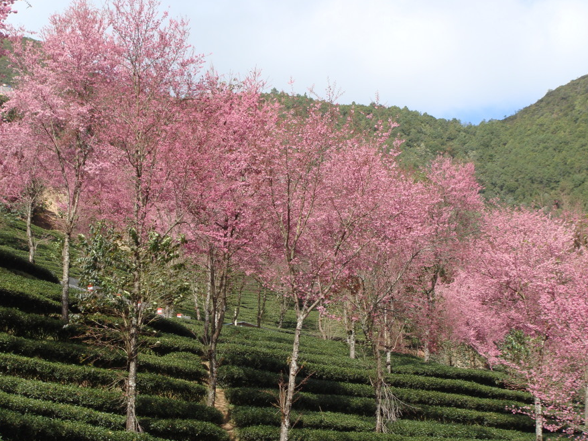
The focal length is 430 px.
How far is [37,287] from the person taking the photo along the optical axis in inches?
724

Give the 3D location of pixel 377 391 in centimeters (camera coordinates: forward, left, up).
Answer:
(1710, -331, -676)

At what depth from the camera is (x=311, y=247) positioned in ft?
55.5

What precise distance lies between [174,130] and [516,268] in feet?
58.8

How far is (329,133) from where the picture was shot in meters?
13.2

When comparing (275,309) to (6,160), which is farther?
(275,309)

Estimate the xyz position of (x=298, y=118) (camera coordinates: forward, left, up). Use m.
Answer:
(14.28, -0.16, 3.36)

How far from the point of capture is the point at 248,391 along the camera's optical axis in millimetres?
17081

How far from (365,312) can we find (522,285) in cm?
967

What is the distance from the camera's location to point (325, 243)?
1747 centimetres

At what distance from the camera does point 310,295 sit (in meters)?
12.2

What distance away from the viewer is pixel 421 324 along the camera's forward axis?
97.8ft

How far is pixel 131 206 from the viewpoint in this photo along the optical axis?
2168 cm

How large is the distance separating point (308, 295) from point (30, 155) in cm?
2341

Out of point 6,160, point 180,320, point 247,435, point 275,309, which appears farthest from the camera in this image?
point 275,309

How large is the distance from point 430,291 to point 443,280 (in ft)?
35.4

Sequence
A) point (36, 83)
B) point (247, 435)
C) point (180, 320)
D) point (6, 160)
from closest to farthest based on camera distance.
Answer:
point (247, 435) → point (36, 83) → point (180, 320) → point (6, 160)

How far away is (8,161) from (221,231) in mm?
24650

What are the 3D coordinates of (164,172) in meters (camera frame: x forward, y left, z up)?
(16.04, 4.75, 1.77)

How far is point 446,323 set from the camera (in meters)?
31.4

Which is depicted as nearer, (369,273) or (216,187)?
(216,187)

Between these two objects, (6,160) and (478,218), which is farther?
(478,218)

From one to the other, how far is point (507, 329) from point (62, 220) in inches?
1342
